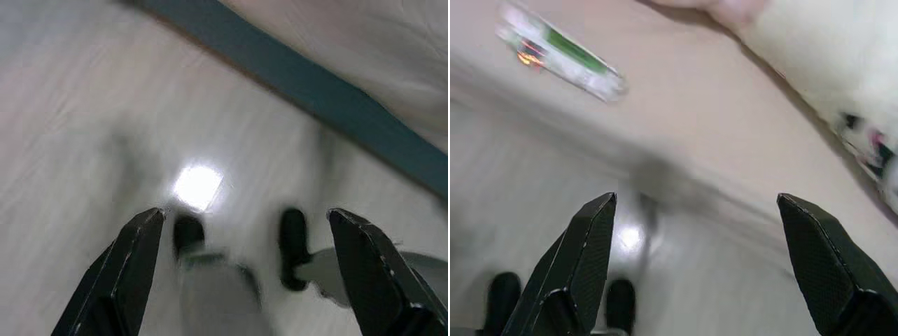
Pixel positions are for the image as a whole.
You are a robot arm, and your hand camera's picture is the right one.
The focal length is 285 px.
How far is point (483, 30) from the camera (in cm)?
25.7
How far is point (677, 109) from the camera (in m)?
0.277
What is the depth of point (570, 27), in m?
0.272
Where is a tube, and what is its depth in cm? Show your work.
Pixel: (561, 52)
Endpoints: (500, 17), (615, 98)
Size in pixels = sqrt((615 - 500)^2 + (98 - 17)^2) = 141 px
Real size: about 12.6 cm
Depth = focal length * real size / size in pixels = 285 * 12.6 / 141 = 25.5 cm
